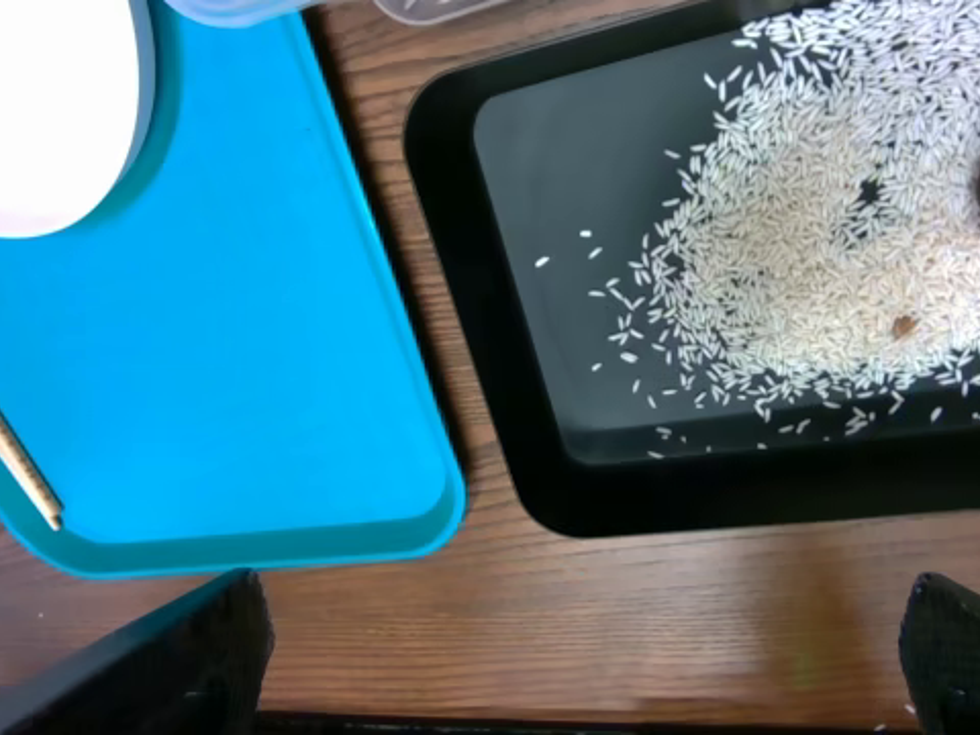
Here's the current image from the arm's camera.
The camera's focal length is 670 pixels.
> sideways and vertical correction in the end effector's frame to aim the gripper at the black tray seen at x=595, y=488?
right by 0.5 cm / down by 10.7 cm
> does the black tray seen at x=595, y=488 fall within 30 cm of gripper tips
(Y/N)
Y
